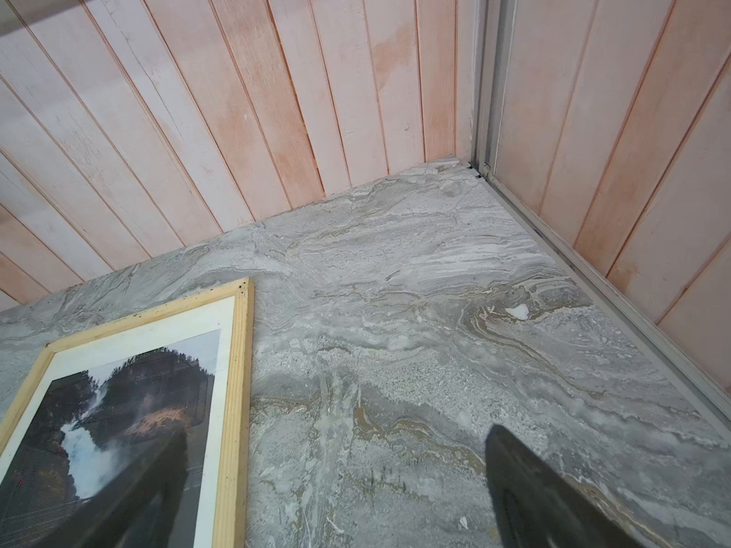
checking depth order, the spot at <516, 155> or the spot at <150, 64> nearer the camera?
Looks like the spot at <150, 64>.
Determine the distance from the spot at <150, 64> to the spot at <516, 155>. Use m.
0.536 meters or so.
Camera-wise, the spot at <145, 420> or the spot at <539, 166>, which is closer?
The closer one is the spot at <145, 420>.
I'd like the distance from the camera to the spot at <52, 70>. Use m.
It's about 0.348 meters away.
Find the depth of the spot at <318, 289>. Use m.
About 0.417 meters.
please estimate depth for the spot at <116, 98>
Use m.
0.385 meters, roughly.
